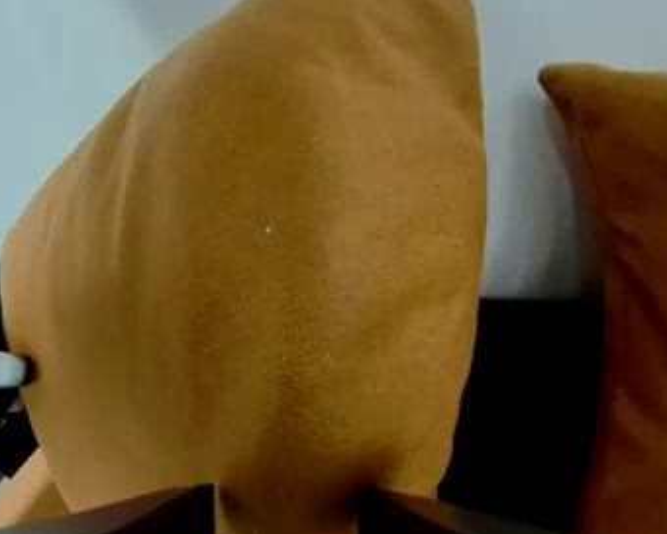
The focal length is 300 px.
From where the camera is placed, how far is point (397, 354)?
0.085m

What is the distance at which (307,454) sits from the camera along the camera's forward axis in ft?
0.247

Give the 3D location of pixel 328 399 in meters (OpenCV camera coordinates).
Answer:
(-0.001, 0.037, 0.078)

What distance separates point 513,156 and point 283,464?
0.207m

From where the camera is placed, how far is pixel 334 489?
2.92 inches

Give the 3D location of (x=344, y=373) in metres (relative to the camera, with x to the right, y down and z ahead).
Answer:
(0.004, 0.030, 0.080)

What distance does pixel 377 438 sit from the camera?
0.258ft

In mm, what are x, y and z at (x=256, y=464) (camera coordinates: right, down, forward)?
(-24, 63, 79)

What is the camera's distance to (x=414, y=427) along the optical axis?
84 millimetres

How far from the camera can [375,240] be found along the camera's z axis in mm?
86

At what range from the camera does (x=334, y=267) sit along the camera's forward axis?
8.4 centimetres

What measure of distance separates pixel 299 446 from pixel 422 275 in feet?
0.207

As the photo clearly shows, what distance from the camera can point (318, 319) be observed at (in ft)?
0.270

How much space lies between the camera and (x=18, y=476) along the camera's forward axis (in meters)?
0.194
